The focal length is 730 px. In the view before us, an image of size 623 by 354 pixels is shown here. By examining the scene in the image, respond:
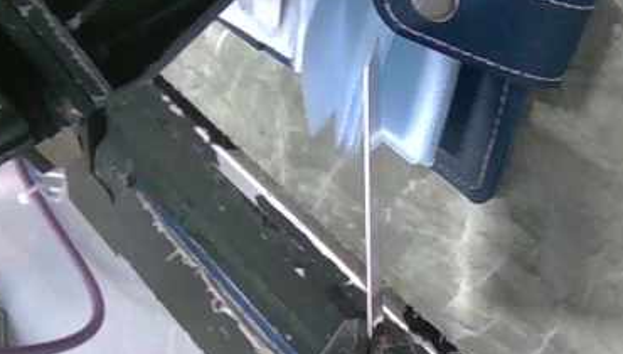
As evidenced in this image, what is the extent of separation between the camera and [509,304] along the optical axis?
7.62 inches

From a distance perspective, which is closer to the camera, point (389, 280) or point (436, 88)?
point (436, 88)

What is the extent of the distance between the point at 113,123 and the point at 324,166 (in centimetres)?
17.0

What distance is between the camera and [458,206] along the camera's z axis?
7.89 inches

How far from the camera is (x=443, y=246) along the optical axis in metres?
0.21

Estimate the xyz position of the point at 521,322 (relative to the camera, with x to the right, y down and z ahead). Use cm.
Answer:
(5.7, 4.0, 19.1)

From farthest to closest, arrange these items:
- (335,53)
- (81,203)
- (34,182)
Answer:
(34,182) > (81,203) > (335,53)

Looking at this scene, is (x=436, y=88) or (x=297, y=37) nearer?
(x=436, y=88)

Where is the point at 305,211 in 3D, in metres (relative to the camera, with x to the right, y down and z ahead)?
(-0.001, 0.013, 0.269)

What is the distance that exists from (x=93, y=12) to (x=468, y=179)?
0.10 m

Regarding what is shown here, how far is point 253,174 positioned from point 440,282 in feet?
0.34

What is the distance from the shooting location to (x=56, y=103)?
175mm

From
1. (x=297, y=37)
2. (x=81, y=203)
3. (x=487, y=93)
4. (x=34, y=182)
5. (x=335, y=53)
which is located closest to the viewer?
(x=487, y=93)

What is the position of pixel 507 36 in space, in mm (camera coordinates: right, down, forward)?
(39, -28, 145)

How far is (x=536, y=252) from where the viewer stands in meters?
0.18

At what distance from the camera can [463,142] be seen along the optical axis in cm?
18.3

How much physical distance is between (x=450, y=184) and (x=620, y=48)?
6.4 cm

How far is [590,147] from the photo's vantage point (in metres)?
0.16

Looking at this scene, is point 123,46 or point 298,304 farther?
point 298,304

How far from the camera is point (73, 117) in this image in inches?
6.98

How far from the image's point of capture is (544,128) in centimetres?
17.0

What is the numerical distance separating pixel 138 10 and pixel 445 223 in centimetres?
9.7

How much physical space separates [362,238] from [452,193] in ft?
0.16
